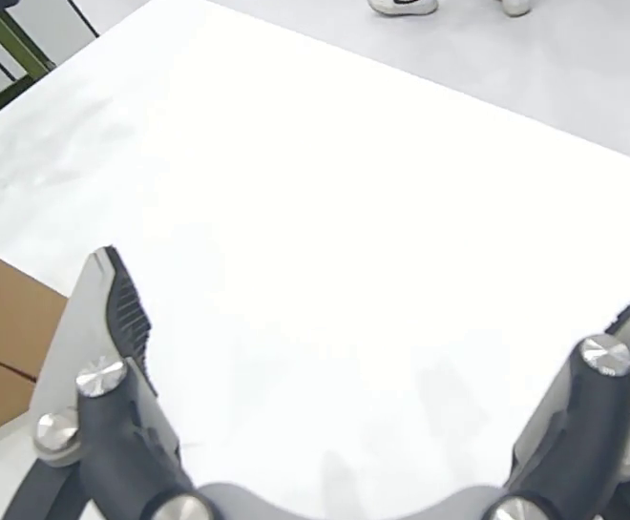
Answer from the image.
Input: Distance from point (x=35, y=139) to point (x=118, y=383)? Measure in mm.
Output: 595
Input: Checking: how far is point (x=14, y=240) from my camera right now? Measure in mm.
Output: 462
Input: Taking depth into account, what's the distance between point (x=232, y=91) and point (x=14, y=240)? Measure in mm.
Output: 253
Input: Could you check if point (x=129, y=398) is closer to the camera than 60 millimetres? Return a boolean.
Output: False
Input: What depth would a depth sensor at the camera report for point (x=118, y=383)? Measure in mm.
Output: 80
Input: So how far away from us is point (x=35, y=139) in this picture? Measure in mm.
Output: 564
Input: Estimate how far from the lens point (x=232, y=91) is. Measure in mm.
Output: 450
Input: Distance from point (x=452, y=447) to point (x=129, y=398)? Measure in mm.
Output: 166
